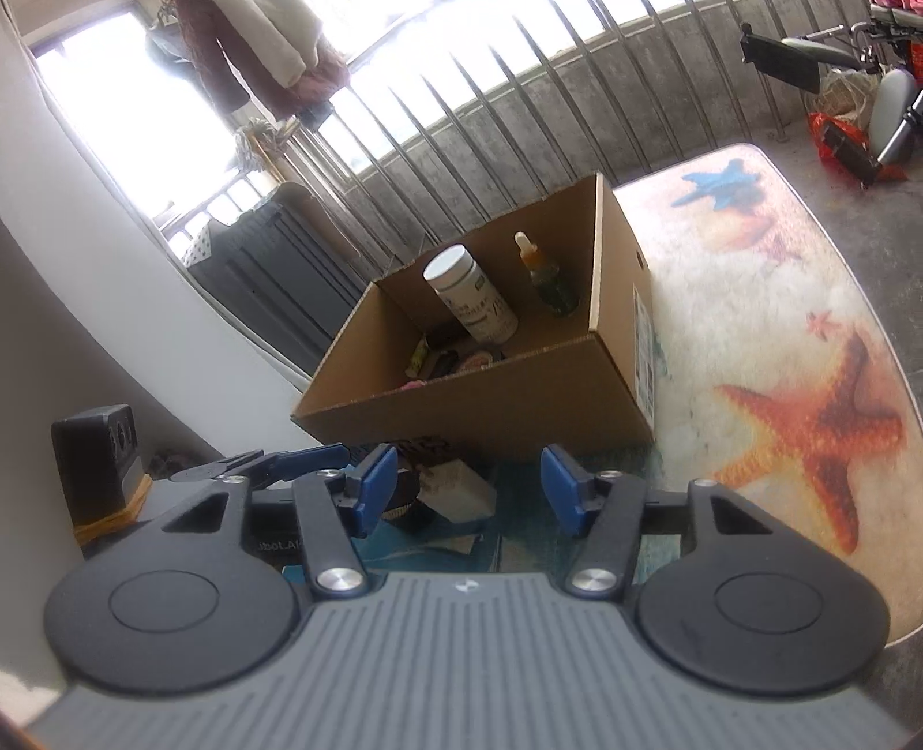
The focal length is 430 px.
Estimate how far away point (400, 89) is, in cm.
155.2
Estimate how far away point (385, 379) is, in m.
0.51
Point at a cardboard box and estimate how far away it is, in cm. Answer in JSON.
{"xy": [571, 381], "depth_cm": 25.3}
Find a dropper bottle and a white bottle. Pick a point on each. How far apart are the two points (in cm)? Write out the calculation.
Dropper bottle: at (549, 285), depth ≈ 41.9 cm
White bottle: at (460, 282), depth ≈ 43.2 cm
Difference across the image ≈ 8.9 cm
Depth difference = 43.2 - 41.9 = 1.3 cm
Distance = sqrt(difference across the image^2 + depth difference^2) = sqrt(8.9^2 + 1.3^2) = 9.0 cm
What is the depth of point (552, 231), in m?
0.42
